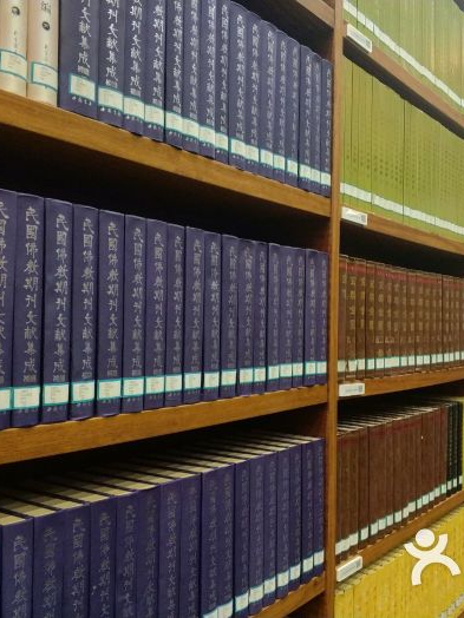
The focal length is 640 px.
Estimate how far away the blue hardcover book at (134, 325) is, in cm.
94.7
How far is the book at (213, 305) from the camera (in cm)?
108.2
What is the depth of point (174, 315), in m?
0.99
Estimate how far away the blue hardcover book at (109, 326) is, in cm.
91.1
